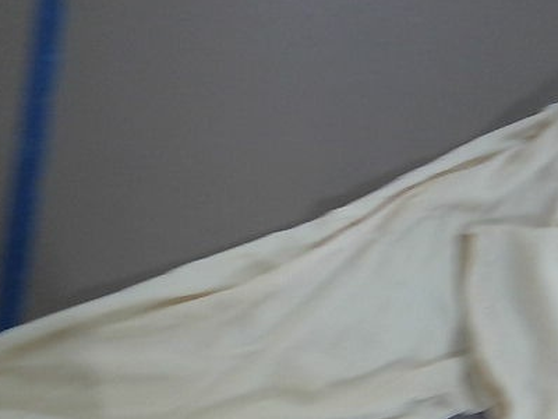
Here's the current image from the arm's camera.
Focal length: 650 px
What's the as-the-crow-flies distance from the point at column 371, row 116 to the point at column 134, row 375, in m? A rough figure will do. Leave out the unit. 0.16
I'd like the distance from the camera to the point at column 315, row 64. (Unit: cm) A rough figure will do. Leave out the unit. 30
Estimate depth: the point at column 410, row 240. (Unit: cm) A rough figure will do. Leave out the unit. 31
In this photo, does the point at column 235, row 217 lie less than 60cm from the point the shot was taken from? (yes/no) Yes.
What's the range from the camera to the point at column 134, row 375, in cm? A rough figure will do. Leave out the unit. 26
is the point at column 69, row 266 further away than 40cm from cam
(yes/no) No.
